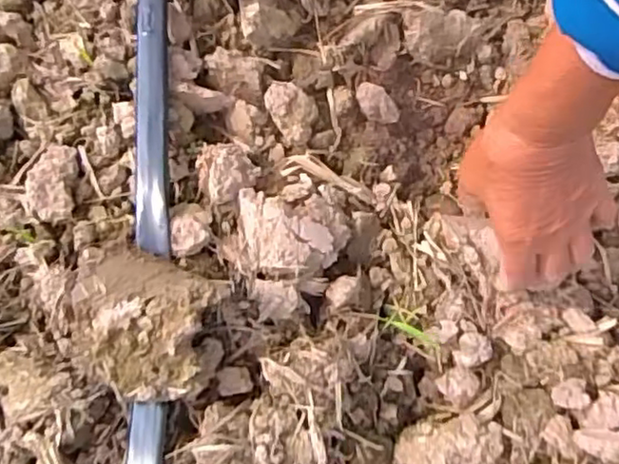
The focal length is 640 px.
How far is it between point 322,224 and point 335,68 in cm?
13.1

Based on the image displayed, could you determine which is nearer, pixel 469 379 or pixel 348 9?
pixel 469 379

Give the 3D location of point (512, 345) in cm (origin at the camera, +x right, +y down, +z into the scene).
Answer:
(14.1, 7.9, 44.6)

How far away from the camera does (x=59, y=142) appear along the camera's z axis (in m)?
0.46

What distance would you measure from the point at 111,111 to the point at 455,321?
0.29 metres

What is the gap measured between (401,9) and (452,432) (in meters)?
0.32

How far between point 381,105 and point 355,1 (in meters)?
0.10

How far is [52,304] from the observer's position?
0.41m

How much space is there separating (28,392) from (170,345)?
0.09m

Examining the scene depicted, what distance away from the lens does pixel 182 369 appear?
1.274 feet

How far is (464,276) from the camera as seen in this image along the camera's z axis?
0.46 metres

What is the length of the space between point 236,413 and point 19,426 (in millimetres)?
131

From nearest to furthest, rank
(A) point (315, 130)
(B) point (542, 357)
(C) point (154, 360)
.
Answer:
1. (C) point (154, 360)
2. (B) point (542, 357)
3. (A) point (315, 130)

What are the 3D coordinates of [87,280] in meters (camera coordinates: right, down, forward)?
(-0.139, 0.031, 0.403)

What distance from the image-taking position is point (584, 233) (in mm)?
395

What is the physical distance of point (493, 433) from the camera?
427mm

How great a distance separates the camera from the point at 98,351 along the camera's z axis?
1.280ft

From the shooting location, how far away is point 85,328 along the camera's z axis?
0.39 metres

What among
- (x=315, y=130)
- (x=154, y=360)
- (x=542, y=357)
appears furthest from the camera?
(x=315, y=130)

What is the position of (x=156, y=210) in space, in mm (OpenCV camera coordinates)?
(-103, -14, 431)

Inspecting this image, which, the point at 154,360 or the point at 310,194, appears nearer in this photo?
the point at 154,360

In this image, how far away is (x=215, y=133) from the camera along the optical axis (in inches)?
19.35

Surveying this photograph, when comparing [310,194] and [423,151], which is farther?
[423,151]
